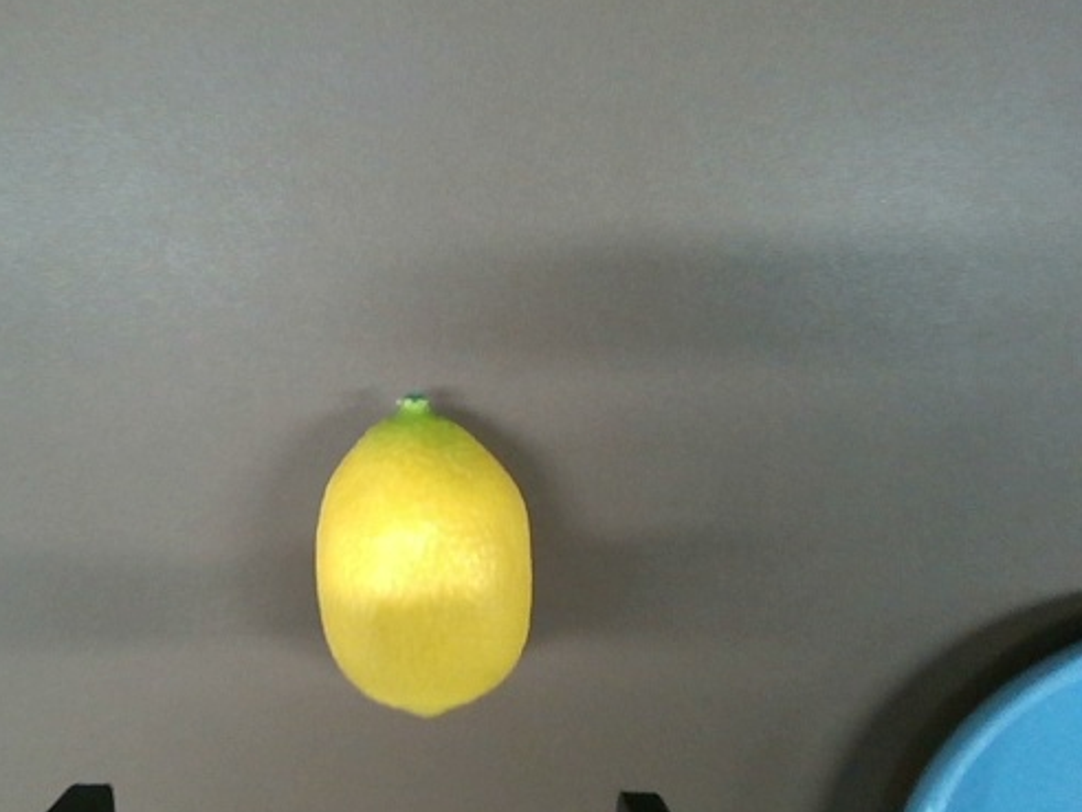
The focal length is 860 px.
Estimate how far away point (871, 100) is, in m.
0.24
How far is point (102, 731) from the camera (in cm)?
29.9
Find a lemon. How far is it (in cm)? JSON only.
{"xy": [425, 529], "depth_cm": 22.0}
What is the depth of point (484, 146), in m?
0.25
